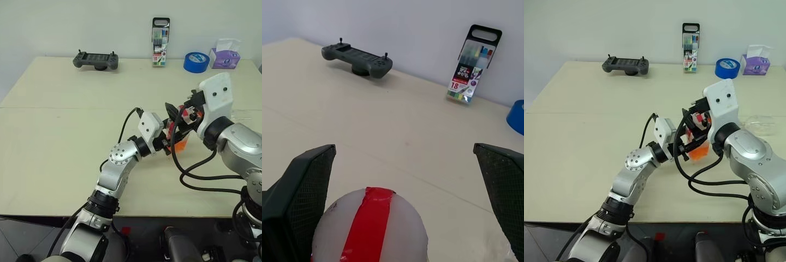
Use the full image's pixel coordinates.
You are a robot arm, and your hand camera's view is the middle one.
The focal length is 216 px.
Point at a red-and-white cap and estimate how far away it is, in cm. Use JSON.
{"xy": [371, 228], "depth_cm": 6.7}
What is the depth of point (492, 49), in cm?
54.8
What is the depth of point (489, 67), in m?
0.590
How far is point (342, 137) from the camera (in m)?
0.405
